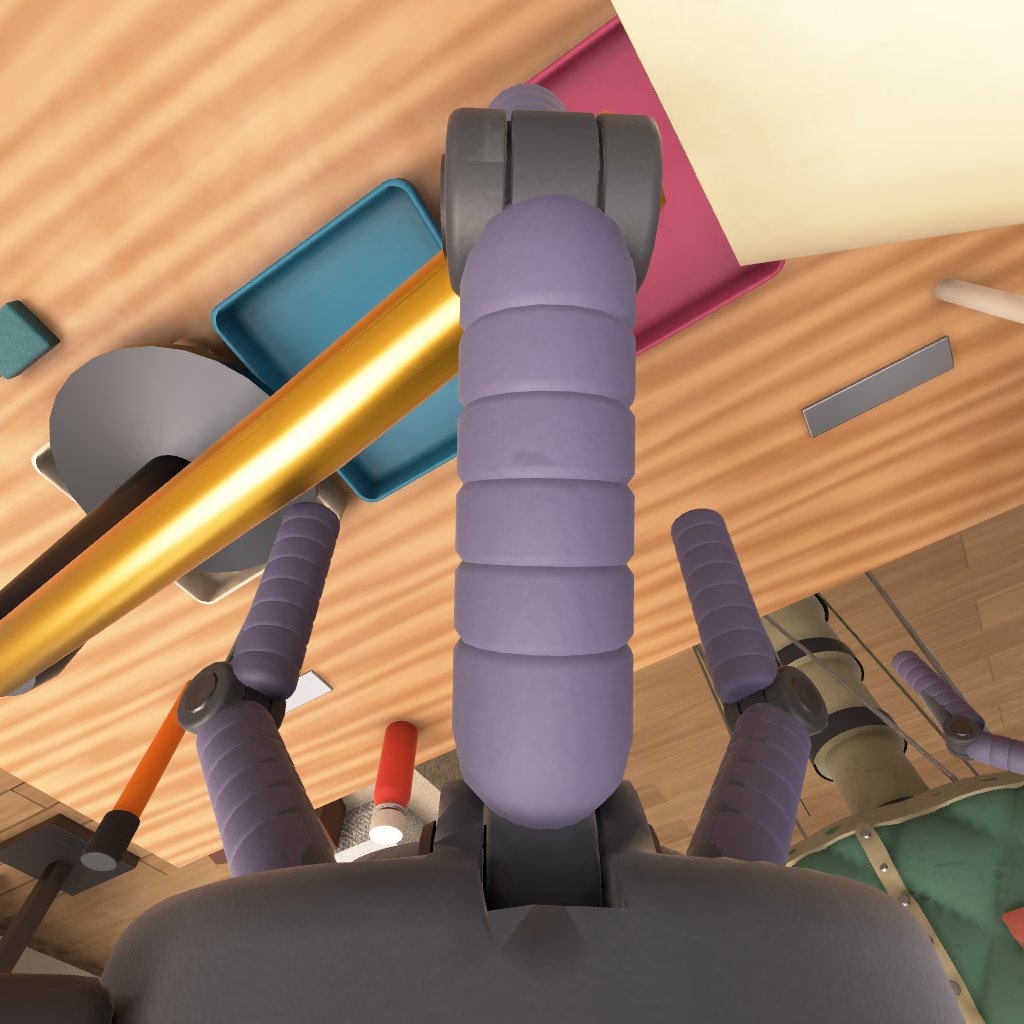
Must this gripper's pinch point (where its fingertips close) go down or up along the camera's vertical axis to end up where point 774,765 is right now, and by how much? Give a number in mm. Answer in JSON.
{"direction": "down", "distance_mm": 63}

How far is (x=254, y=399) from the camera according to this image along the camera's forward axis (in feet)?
1.047

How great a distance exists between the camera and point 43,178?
0.963ft

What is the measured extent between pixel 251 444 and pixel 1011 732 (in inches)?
102.09

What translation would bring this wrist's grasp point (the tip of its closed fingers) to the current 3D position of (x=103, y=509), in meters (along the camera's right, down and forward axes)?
(-0.192, 0.017, 0.140)

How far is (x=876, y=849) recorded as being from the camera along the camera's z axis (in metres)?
0.565

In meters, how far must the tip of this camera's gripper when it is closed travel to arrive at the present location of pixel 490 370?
0.090

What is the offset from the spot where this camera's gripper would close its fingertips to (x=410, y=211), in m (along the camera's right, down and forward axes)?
(-0.054, -0.142, 0.175)

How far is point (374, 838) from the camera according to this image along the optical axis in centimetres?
44.1

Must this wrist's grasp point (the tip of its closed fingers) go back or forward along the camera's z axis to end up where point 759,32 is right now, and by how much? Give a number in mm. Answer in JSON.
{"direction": "back", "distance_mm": 52}

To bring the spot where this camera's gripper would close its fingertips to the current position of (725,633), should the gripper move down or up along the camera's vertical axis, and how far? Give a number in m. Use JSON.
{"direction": "down", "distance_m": 0.044}

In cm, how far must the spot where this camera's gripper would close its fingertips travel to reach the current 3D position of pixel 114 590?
12.0

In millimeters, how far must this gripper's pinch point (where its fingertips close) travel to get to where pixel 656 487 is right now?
289

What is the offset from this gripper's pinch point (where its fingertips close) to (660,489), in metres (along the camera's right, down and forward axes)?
(0.104, 0.002, 0.271)

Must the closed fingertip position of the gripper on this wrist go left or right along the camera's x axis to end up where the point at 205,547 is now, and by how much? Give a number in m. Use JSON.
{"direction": "left", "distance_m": 0.078}

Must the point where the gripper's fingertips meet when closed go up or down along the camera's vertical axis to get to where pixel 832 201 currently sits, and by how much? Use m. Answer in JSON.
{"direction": "up", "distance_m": 0.032}

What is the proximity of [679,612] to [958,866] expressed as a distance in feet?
1.207

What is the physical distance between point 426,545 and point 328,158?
0.796 feet

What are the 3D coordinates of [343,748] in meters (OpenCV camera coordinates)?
(-0.157, 0.220, 0.533)

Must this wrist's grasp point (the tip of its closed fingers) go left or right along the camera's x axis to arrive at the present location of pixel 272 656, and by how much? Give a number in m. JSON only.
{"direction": "left", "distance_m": 0.048}
